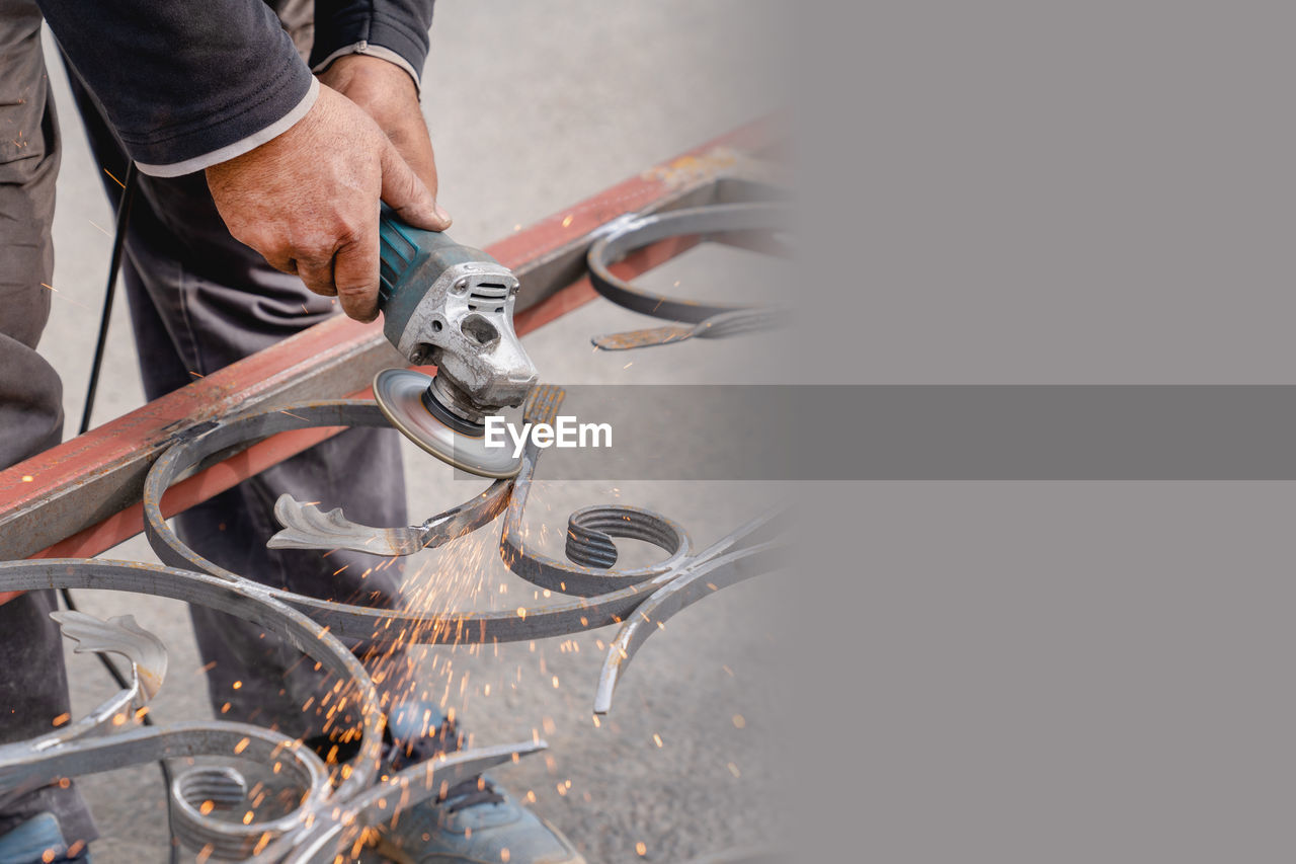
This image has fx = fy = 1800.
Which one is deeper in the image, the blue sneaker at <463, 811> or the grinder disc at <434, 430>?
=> The blue sneaker.
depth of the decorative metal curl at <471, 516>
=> Around 129.7 cm.
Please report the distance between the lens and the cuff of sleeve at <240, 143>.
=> Around 122.3 cm.
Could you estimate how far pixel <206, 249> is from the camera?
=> Around 164.7 cm.
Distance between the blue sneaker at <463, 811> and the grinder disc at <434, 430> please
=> Around 52.8 cm.
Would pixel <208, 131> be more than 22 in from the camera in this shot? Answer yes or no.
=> Yes.
